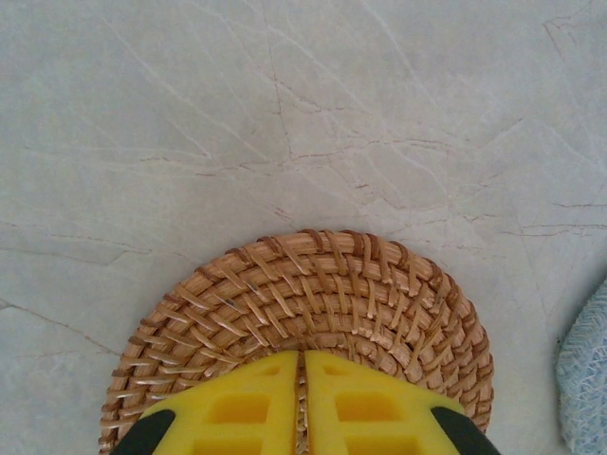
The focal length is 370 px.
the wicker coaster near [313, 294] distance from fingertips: 2.0 centimeters
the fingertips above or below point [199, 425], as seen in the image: above
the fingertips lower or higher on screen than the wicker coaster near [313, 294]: lower
